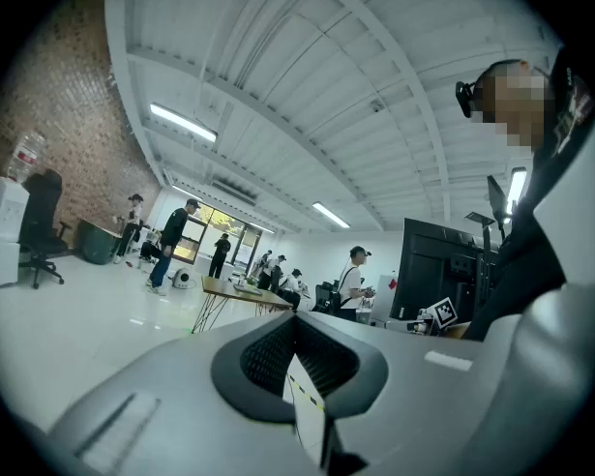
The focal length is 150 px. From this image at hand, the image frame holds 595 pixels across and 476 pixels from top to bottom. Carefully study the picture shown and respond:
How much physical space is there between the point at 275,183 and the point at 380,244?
9.971 feet

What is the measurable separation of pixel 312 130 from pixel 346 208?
213.5cm

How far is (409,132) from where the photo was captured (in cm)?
124.6

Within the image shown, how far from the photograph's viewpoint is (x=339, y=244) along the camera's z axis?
443.4 cm

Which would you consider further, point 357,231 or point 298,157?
point 357,231

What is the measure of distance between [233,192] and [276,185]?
53.10 inches

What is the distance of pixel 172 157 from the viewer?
2971 mm

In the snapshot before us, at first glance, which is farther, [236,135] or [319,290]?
[319,290]

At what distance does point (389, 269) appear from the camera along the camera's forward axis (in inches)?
120.66

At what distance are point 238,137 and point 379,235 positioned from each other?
3864mm

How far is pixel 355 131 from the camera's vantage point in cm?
154.3

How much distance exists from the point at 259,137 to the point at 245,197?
2.223m

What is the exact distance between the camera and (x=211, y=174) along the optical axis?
11.879ft

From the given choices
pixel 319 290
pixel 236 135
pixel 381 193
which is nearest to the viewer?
pixel 236 135

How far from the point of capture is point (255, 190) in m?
3.958

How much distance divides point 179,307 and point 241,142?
9.721ft

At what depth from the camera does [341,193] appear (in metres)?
2.976

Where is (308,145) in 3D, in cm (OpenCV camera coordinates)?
(15.6, -132.1, 188.5)

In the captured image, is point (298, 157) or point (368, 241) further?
point (368, 241)

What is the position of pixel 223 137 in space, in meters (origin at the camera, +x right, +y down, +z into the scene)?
(-1.352, -1.845, 2.192)

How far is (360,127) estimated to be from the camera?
1468mm

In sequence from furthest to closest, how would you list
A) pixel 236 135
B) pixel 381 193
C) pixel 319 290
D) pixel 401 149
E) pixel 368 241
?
pixel 368 241 → pixel 319 290 → pixel 381 193 → pixel 236 135 → pixel 401 149

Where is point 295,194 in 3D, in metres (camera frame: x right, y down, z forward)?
(-0.047, -1.091, 3.606)
